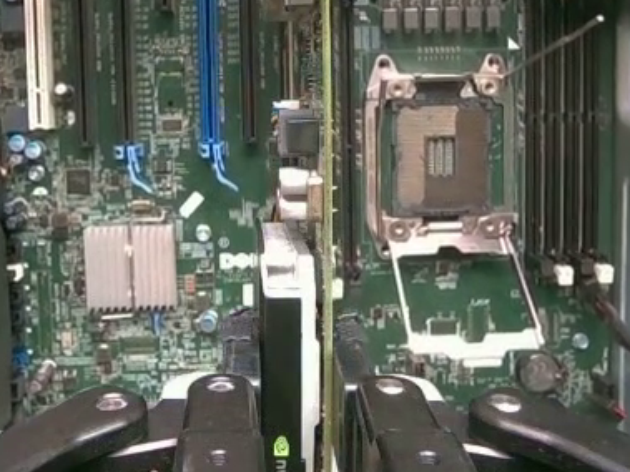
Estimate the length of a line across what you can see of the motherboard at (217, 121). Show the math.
Physical size ≈ 30.7 cm
Edge pixels: (0, 126), (608, 114)
Size in the image = √((608 − 0)² + (126 − 114)²) = 608 px
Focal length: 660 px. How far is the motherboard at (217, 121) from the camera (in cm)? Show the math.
Distance from the camera = focal length × physical size / size in the image = 660 × 30.7 / 608 = 33.3 cm
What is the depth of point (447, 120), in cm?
33.0
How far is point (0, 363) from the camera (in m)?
0.29
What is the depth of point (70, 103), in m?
0.33
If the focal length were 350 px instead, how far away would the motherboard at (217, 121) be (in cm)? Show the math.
Distance from the camera = focal length × physical size / size in the image = 350 × 30.7 / 608 = 17.7 cm
